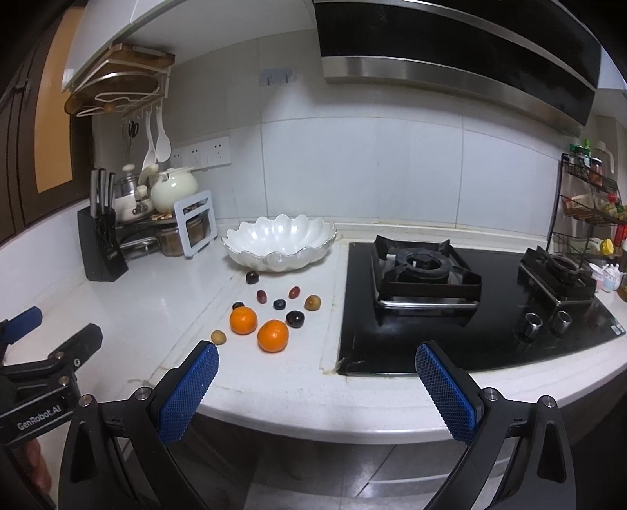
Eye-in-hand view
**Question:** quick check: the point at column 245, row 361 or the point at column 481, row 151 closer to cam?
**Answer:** point at column 245, row 361

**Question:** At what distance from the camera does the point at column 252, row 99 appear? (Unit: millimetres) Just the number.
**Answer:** 569

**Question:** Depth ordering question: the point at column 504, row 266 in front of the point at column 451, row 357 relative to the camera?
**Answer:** no

